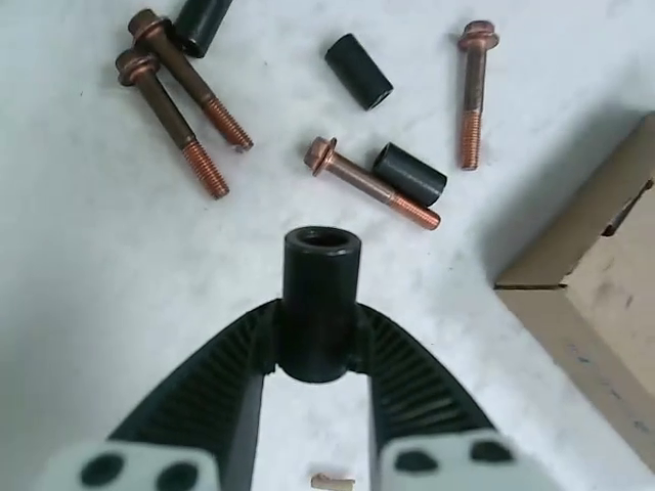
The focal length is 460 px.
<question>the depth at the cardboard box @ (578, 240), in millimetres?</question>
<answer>about 204 millimetres</answer>
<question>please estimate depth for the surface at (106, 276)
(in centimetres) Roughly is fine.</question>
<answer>about 20 centimetres</answer>
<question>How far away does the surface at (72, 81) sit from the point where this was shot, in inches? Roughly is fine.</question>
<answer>about 8 inches</answer>
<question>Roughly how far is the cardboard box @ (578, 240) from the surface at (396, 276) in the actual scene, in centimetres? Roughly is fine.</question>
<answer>about 8 centimetres</answer>
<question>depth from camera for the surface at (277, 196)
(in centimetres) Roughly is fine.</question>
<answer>about 22 centimetres</answer>
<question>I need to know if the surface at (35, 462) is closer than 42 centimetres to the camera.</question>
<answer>yep</answer>
